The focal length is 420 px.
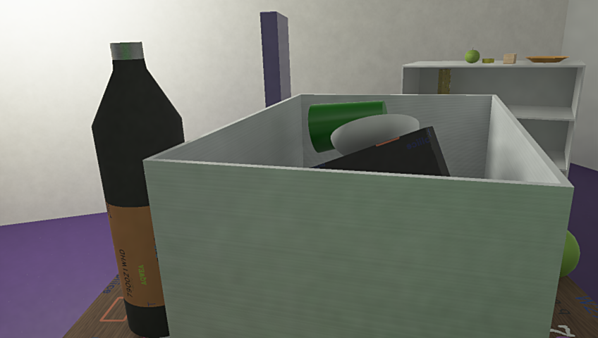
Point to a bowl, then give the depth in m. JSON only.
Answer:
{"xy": [371, 132], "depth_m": 0.482}

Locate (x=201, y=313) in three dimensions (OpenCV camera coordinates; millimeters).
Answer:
(-85, 126, 365)

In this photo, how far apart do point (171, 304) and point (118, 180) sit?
5.13 inches

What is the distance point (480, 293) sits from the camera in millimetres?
280

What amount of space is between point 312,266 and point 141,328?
0.254 metres

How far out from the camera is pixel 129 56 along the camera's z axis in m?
0.401

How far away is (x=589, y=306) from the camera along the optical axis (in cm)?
48.4

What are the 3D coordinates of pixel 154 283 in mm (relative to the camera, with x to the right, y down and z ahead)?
(-152, 120, 441)

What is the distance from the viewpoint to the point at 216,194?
323 mm

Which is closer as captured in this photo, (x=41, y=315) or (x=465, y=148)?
(x=465, y=148)

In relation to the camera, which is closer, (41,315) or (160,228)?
(160,228)

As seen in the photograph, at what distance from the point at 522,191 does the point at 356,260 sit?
0.118m

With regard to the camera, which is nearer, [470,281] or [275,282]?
[470,281]

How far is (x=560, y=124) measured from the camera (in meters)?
2.005

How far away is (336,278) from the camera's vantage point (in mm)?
312

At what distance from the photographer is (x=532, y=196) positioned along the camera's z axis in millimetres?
252

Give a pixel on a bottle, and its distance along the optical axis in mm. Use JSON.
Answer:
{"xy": [120, 151], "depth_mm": 397}

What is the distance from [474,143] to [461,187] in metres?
0.402

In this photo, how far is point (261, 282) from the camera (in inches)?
13.19
